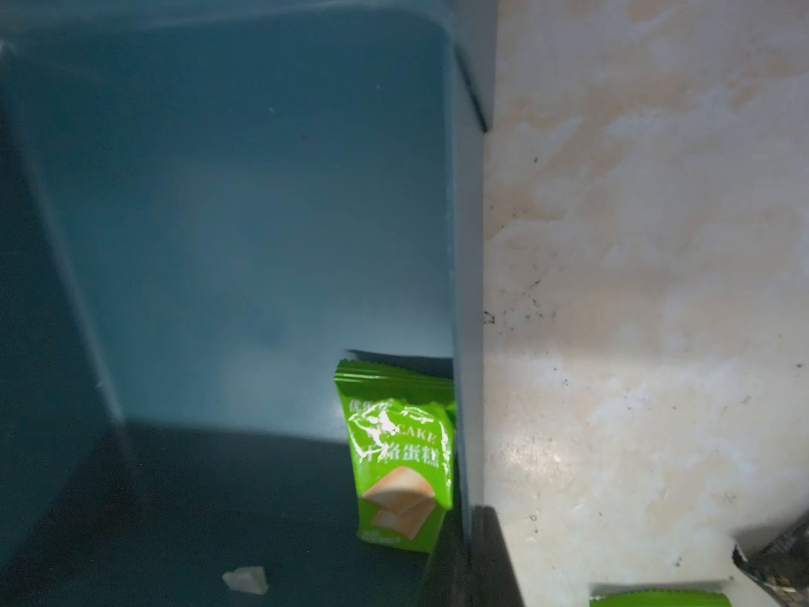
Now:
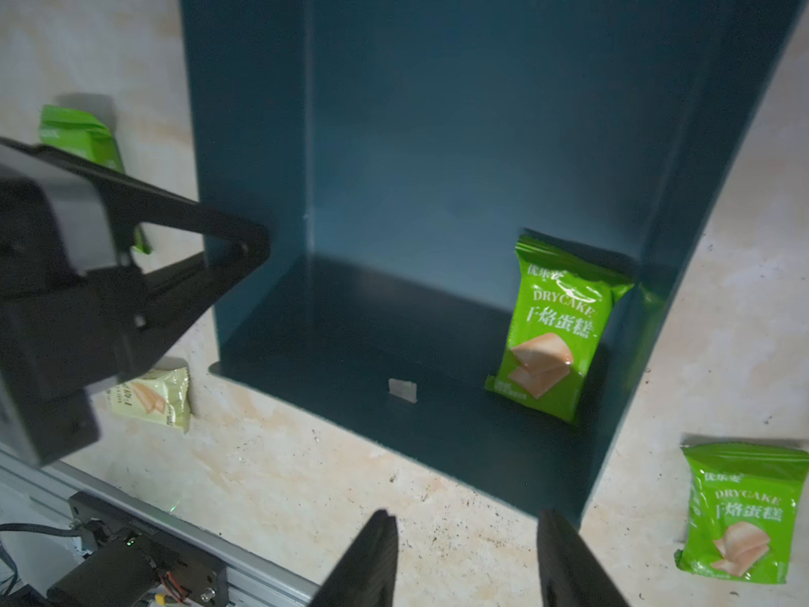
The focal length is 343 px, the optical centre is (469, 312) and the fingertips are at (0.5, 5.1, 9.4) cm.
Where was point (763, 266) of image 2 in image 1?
[628, 397]
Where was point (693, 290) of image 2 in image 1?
[558, 429]
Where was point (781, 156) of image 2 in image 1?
[615, 280]
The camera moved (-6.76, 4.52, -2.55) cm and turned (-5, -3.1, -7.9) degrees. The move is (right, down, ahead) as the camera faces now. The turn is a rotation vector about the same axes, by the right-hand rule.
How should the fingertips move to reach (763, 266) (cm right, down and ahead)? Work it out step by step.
In image 1: (628, 397)
Lens distortion: small
Without the rotation = (628, 397) rotated by (5, 3.1, 7.9) degrees = (636, 390)
Parallax in x = 636 - 763 = -127 px
Pixels from centre = 636 - 469 = 167 px
Depth = (focal length * move right - pixels from centre * move ahead) / parallax = (343 * (-6.76) - 167 * (-2.55)) / (-127) = (-2318.68 - (-425.85)) / (-127) = -1892.83 / (-127) = 14.9 cm
Right of the camera = (x - centre x) * depth / focal length = (763 - 469) * 14.9 / 343 = 12.8 cm
Down from the camera = (y - centre y) * depth / focal length = (266 - 312) * 14.9 / 343 = -2.0 cm
From the fingertips = (right, down, depth) - fingertips = (12.8, -2.0, 14.9) - (0.5, 5.1, 9.4) = (12.3, -7.1, 5.5) cm
Would the fingertips close on that exact spot? no
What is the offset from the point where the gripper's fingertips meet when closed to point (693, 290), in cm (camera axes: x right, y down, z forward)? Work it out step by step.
In image 1: (558, 429)
Lens distortion: small
Without the rotation = (558, 429) rotated by (5, 3.1, 7.9) degrees = (561, 410)
Parallax in x = 561 - 693 = -132 px
Pixels from centre = 561 - 469 = 92 px
Depth = (focal length * move right - pixels from centre * move ahead) / parallax = (343 * (-6.76) - 92 * (-2.55)) / (-132) = (-2318.68 - (-234.6)) / (-132) = -2084.08 / (-132) = 15.8 cm
Right of the camera = (x - centre x) * depth / focal length = (693 - 469) * 15.8 / 343 = 10.3 cm
Down from the camera = (y - centre y) * depth / focal length = (290 - 312) * 15.8 / 343 = -1.0 cm
From the fingertips = (right, down, depth) - fingertips = (10.3, -1.0, 15.8) - (0.5, 5.1, 9.4) = (9.8, -6.1, 6.4) cm
Would the fingertips close on that exact spot? no
